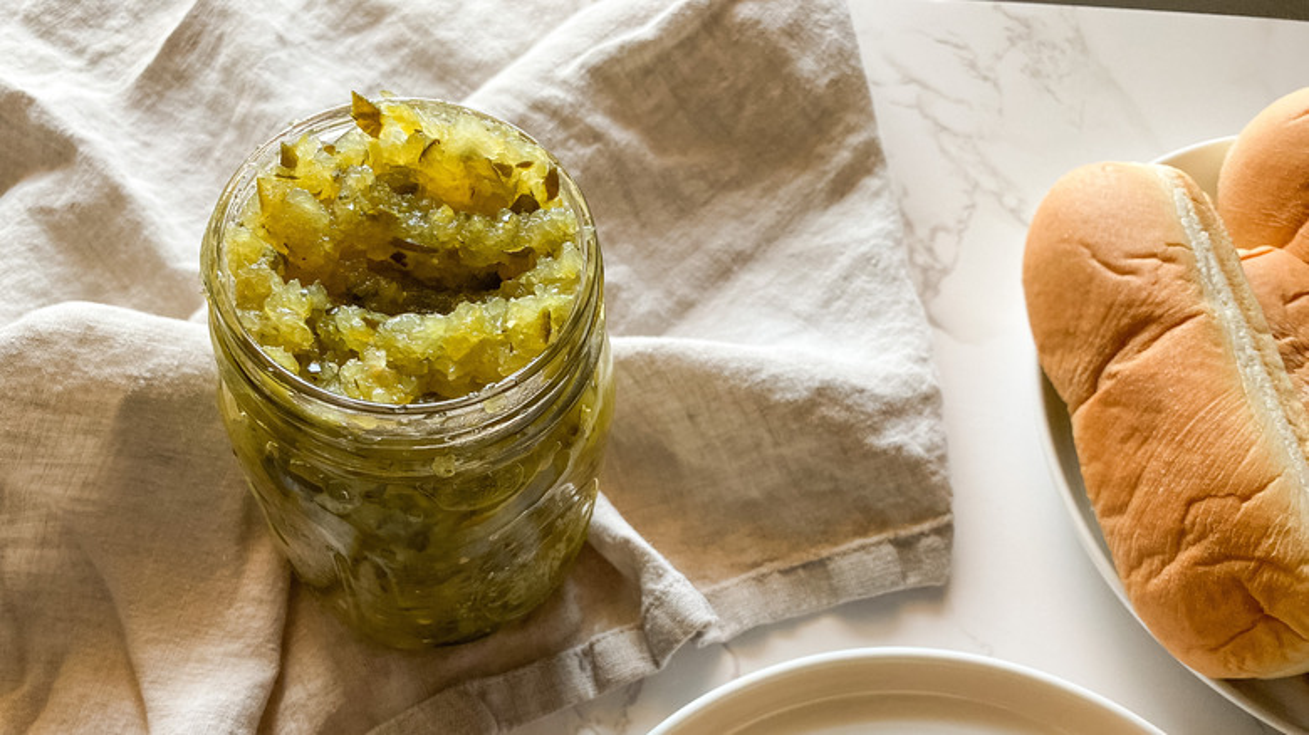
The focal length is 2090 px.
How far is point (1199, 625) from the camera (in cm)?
52.2
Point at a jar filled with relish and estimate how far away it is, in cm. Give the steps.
Position in the image: (413, 363)
Edges: (373, 101), (458, 640)
Size in pixels = √((458 - 373)² + (640 - 101)²) = 546 px
Real size ≈ 12.0 cm
Distance from the camera = focal length · real size / size in pixels = 2090 · 12.0 / 546 = 45.9 cm
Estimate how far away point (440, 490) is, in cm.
46.7
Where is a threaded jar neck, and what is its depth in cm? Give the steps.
Position in the image: (403, 418)
Edges: (202, 277), (584, 385)
Size in pixels = √((584 - 202)² + (385 - 277)²) = 397 px
Real size ≈ 8.5 cm
Distance from the camera = focal length · real size / size in pixels = 2090 · 8.5 / 397 = 44.7 cm
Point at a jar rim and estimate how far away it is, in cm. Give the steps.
Position in the image: (358, 405)
Edges: (203, 244), (599, 307)
Size in pixels = √((599 - 203)² + (307 - 244)²) = 401 px
Real size ≈ 8.7 cm
Distance from the camera = focal length · real size / size in pixels = 2090 · 8.7 / 401 = 45.3 cm
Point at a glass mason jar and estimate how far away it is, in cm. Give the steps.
Position in the image: (418, 467)
Edges: (202, 265), (559, 583)
Size in pixels = √((559 - 202)² + (583 - 265)²) = 478 px
Real size ≈ 10.9 cm
Distance from the camera = focal length · real size / size in pixels = 2090 · 10.9 / 478 = 47.7 cm
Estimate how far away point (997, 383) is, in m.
0.60
